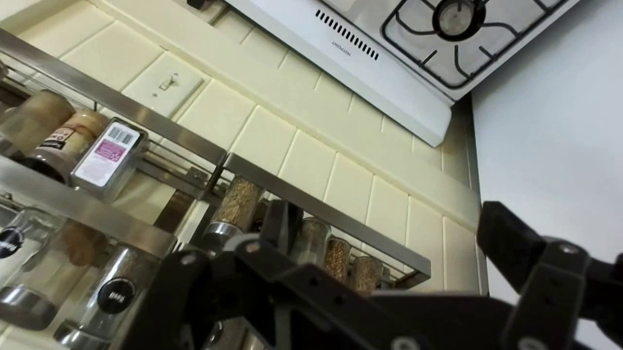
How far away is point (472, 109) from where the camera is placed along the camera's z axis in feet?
2.922

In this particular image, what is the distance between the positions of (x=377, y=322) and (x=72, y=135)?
40.6cm

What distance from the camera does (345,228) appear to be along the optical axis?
478 mm

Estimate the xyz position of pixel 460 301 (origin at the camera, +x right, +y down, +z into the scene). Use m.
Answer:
(0.038, 0.033, 0.093)

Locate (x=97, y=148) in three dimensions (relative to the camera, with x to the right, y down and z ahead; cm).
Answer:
(-22.4, -2.8, 37.0)

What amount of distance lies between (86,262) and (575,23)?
34.33 inches

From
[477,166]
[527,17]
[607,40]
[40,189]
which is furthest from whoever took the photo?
[477,166]

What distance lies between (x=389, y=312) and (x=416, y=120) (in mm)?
728

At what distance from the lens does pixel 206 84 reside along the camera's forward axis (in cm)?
57.6

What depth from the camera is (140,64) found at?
1.745 ft

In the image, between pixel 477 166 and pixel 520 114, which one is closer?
pixel 520 114

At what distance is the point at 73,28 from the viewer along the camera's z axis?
1.674ft

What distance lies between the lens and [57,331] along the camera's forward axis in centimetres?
31.0

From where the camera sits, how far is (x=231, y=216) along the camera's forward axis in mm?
397

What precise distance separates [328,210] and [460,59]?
507 millimetres

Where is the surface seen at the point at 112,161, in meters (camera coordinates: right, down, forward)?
(-0.209, -0.016, 0.372)

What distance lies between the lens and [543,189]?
584mm

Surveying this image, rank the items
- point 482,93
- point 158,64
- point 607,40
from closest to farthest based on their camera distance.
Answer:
point 158,64, point 607,40, point 482,93

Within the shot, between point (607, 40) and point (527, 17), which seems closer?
point (607, 40)

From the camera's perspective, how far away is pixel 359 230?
1.598ft

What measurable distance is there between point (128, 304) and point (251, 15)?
1.873 ft

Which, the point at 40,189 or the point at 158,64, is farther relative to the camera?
the point at 158,64
